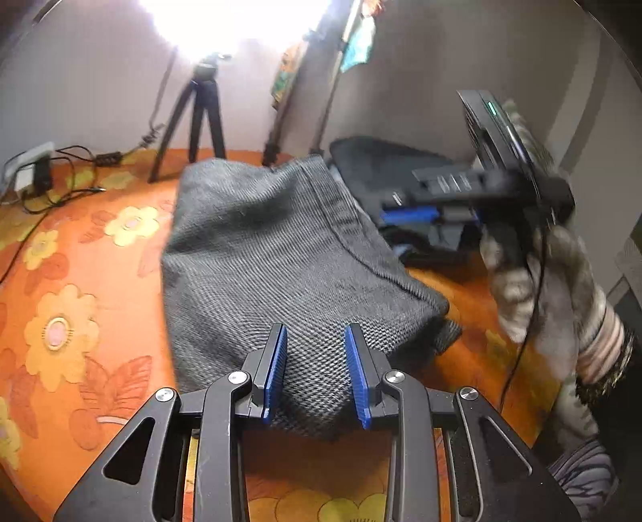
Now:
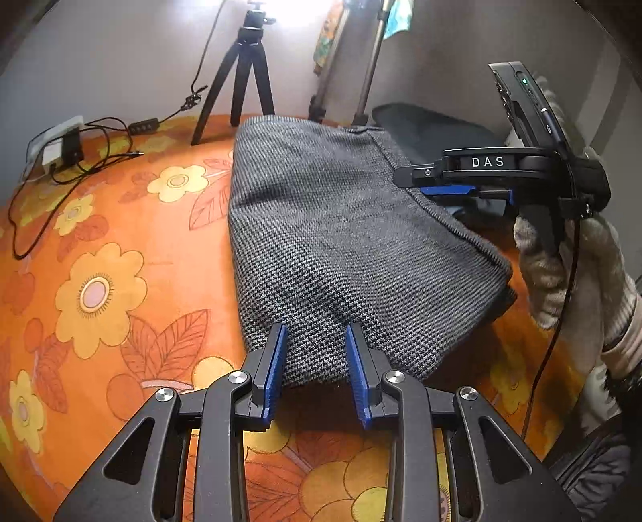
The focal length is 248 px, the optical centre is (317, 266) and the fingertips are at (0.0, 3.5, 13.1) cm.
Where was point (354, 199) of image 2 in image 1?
[272, 244]
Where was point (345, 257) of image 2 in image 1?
[251, 308]
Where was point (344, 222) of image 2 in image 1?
[257, 272]
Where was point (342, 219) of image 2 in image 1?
[255, 268]
